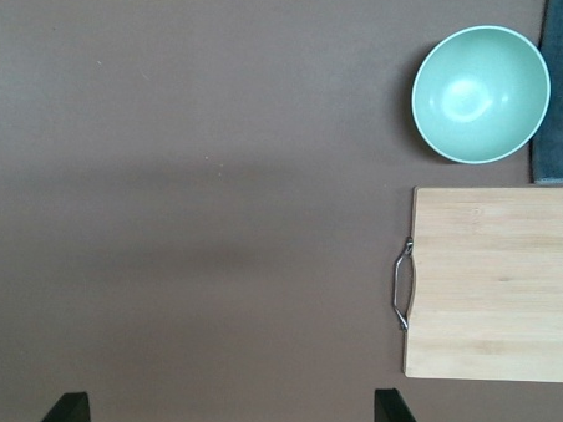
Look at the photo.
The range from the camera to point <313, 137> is 55 centimetres.
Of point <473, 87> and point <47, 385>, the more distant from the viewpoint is point <47, 385>.
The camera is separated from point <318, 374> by 61 centimetres.
